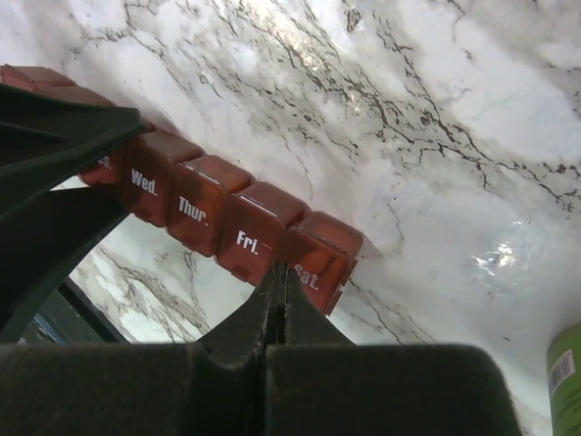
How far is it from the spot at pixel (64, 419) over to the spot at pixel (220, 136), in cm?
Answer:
15.5cm
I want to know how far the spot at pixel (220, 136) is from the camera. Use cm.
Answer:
17.5cm
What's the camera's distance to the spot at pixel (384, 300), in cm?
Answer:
16.9cm
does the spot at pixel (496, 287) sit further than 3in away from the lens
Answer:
yes
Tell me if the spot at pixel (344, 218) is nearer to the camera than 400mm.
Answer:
yes
